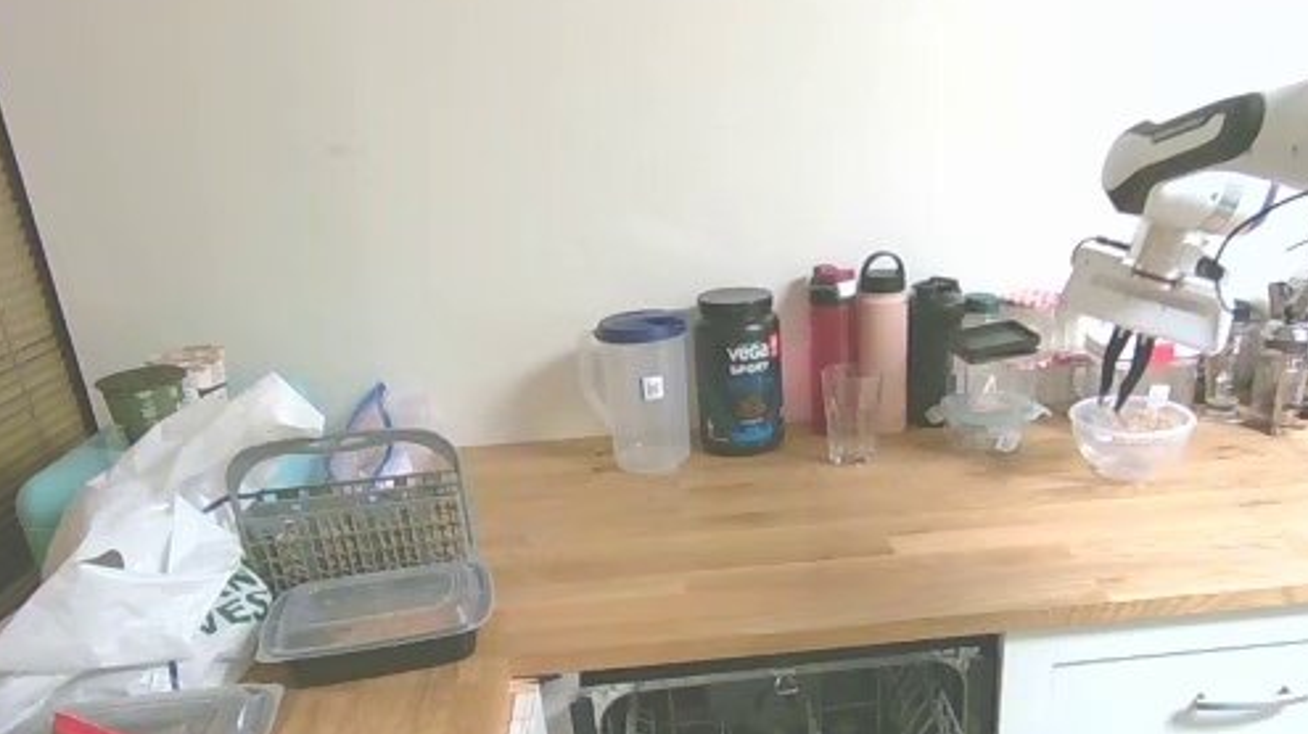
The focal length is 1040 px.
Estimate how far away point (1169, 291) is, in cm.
123.6
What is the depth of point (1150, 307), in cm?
124.9
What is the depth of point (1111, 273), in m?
1.266
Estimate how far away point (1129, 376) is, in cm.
127.9
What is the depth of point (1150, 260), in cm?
121.7
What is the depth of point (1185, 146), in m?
1.014
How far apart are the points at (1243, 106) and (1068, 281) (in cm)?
36.4
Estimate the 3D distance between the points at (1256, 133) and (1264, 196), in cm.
19.0
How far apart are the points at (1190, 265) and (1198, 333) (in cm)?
8.1
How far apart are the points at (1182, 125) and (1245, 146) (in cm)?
9.7
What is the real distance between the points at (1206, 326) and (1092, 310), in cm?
13.1
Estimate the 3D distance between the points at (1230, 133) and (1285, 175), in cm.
6.2
